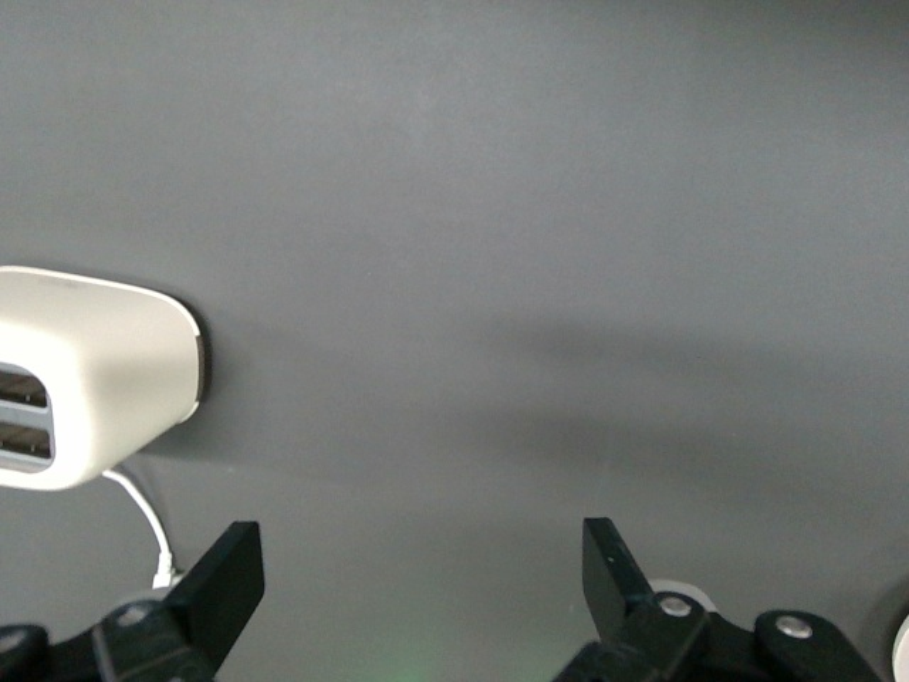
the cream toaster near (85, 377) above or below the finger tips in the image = above
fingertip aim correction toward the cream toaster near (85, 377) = 26.4 centimetres left; 1.9 centimetres up
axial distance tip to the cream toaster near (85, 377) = 23.8 centimetres
